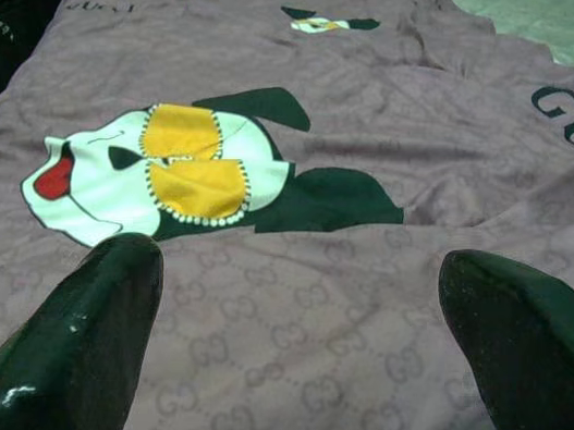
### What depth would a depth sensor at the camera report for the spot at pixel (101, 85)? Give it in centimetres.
It's roughly 44.2 cm from the lens.

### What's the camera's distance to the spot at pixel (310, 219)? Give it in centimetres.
It's 28.8 cm away.

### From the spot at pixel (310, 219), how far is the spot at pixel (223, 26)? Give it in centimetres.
~41.0 cm

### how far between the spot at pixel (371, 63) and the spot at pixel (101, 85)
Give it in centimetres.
I'd say 29.9 cm.

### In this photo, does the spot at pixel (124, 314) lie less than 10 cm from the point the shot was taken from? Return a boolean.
True

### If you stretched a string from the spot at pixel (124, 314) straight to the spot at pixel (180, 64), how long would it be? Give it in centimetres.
Straight line: 46.5 cm.

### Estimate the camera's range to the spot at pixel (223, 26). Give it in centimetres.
59.5 cm, roughly.

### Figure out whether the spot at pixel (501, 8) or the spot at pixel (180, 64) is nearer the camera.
Looks like the spot at pixel (180, 64).

